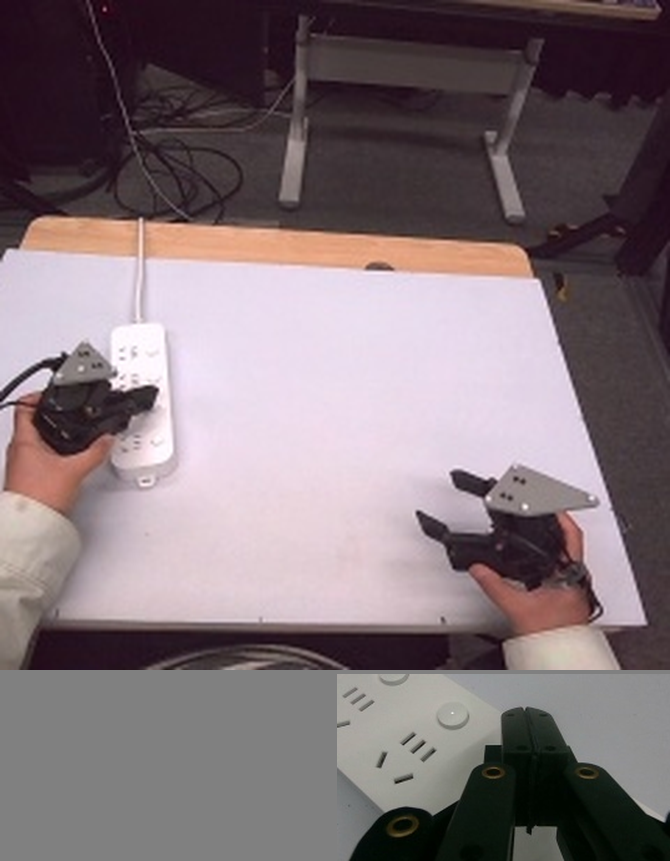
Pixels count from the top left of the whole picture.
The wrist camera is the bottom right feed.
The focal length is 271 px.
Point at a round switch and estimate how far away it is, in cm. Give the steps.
Position in the image: (453, 715)
Edges: (442, 725), (463, 705)
Span in the image = sqrt((463 - 442)^2 + (725 - 705)^2) = 29 px
Actual span: about 1.4 cm
Depth = focal length * actual span / span in the image = 271 * 1.4 / 29 = 13.1 cm
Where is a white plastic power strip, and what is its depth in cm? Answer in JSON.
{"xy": [373, 727], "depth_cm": 12.2}
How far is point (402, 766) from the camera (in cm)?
11.2
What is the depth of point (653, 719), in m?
0.173
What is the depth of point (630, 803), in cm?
6.4
